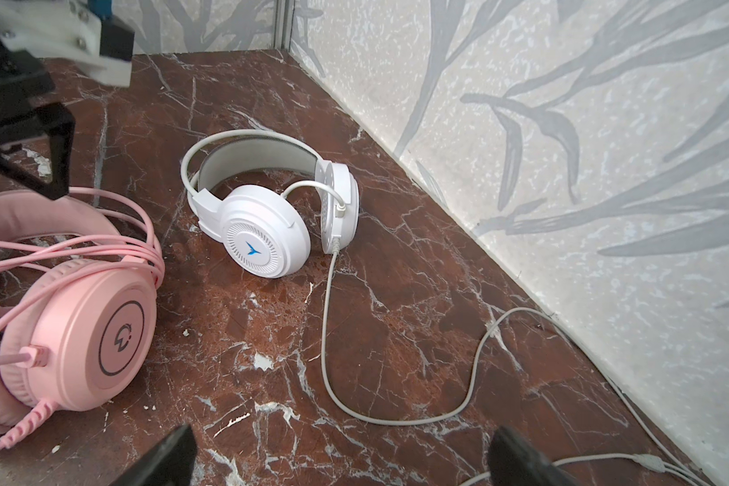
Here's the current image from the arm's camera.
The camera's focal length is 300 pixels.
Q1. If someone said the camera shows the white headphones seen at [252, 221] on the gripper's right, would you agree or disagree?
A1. disagree

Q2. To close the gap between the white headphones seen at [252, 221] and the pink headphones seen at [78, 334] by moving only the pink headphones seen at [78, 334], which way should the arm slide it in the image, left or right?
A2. right

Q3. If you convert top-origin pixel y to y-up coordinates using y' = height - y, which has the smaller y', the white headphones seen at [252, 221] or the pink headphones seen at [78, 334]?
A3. the pink headphones

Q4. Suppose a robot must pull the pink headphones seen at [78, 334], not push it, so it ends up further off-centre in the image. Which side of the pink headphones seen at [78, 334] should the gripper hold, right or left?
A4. left

